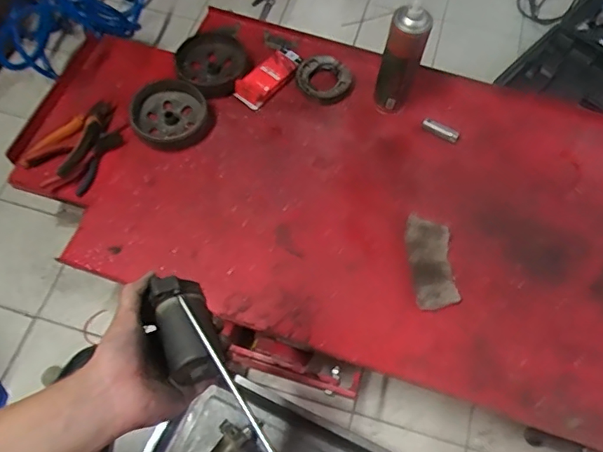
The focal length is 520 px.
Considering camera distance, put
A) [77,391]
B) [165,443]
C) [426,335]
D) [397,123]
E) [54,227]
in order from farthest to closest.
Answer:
1. [54,227]
2. [397,123]
3. [165,443]
4. [426,335]
5. [77,391]

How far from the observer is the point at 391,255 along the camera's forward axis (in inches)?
32.62

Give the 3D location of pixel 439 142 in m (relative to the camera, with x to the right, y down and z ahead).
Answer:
(0.252, -0.153, 0.959)

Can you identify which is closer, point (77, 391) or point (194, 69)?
point (77, 391)

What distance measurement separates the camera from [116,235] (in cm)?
83.0

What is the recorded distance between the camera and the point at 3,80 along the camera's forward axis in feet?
3.474

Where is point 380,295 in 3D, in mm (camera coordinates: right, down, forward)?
(121, 106, 807)

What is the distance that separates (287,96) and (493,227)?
17.52 inches

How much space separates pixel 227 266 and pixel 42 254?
1.436 feet

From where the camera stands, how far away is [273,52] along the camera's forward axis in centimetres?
106.7

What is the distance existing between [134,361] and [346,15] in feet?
4.090

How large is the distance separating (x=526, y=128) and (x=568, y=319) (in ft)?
1.257

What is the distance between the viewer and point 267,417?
913 millimetres

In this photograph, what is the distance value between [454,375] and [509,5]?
44.24 inches

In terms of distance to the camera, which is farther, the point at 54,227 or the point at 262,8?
the point at 262,8

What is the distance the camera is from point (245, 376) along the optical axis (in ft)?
3.034

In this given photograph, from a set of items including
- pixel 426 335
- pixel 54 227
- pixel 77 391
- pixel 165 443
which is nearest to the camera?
pixel 77 391

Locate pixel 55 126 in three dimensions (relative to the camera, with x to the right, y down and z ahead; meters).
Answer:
(-0.428, -0.173, 0.912)

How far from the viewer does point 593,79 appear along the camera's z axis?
134.3 centimetres

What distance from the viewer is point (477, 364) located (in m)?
0.788

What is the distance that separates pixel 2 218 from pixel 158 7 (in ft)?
2.185

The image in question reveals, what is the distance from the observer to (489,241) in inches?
34.67

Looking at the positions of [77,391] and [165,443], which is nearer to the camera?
[77,391]
